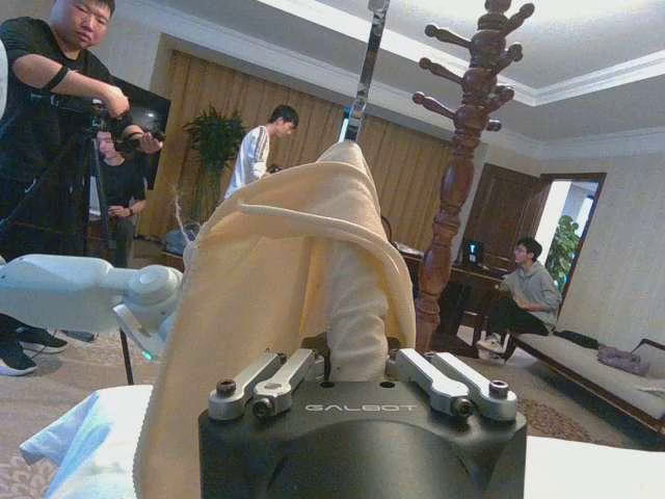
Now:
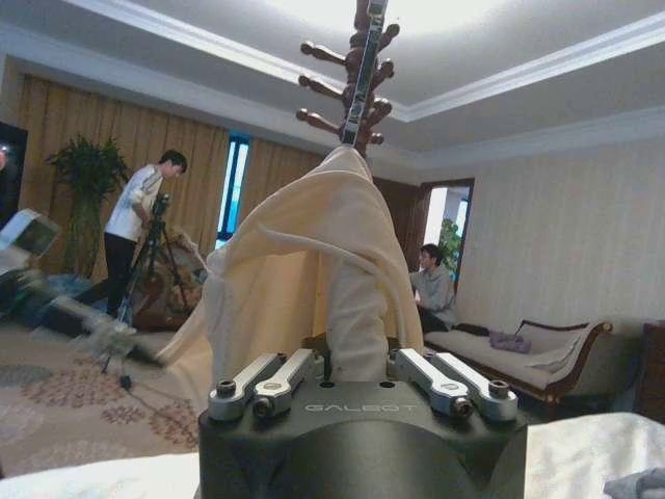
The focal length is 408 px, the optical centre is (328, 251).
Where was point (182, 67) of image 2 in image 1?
[306, 43]
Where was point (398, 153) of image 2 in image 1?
[518, 140]
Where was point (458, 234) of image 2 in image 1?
[577, 233]
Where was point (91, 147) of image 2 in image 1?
[220, 117]
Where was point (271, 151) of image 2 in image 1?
[383, 130]
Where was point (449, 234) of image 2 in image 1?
[566, 233]
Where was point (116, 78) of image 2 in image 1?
[247, 54]
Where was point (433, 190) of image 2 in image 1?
[554, 183]
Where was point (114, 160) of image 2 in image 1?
[237, 130]
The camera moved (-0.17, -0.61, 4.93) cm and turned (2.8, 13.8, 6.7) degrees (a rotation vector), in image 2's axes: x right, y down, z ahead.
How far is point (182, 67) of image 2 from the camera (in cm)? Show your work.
Match in image 1: (306, 43)
Lens distortion: small
Corrected for the turn = (306, 43) rotated by (-2.8, -13.8, -6.7) degrees = (182, 68)
Shift in y = 68 - 67 = 1 px, too small to triangulate
Depth by eye ≈ 380.6 cm
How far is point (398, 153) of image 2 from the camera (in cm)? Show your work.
Match in image 1: (518, 140)
Lens distortion: small
Corrected for the turn = (518, 140) rotated by (-2.8, -13.8, -6.7) degrees = (396, 154)
Shift in x = 396 - 398 = -2 px, too small to triangulate
Depth by eye ≈ 541.8 cm
